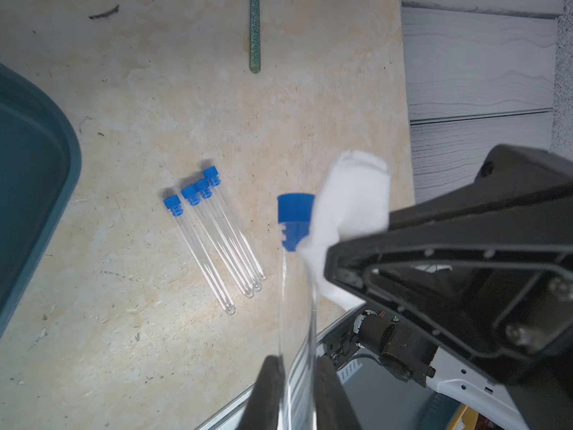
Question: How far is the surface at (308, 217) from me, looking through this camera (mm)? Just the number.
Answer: 79

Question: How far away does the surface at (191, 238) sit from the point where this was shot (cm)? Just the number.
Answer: 28.7

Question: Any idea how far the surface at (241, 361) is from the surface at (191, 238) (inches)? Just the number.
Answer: 7.1

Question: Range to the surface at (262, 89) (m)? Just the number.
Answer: 0.333

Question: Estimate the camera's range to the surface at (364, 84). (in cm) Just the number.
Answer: 45.0

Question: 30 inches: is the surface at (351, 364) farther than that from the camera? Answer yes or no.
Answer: no

